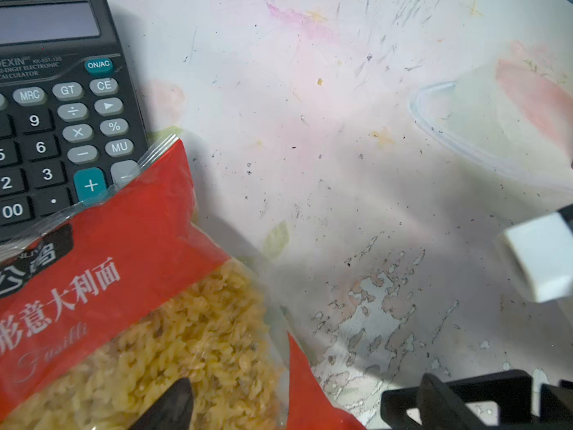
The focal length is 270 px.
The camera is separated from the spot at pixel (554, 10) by 35 centimetres.
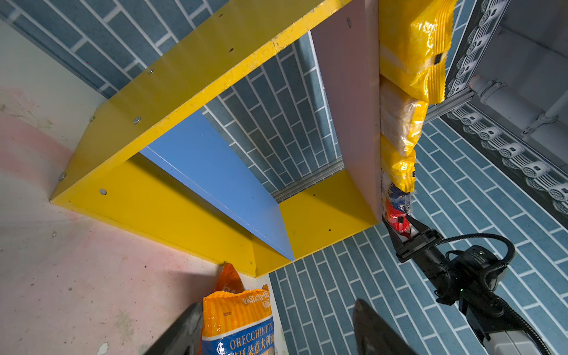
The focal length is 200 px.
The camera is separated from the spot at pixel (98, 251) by 26 centimetres.
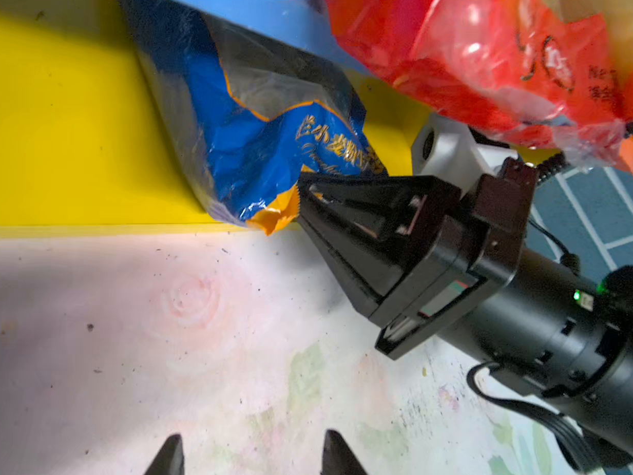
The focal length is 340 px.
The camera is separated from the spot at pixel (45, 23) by 18 centimetres.
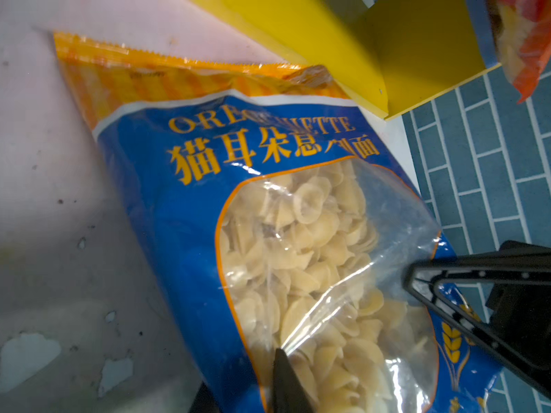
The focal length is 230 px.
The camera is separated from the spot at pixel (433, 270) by 13 centimetres.
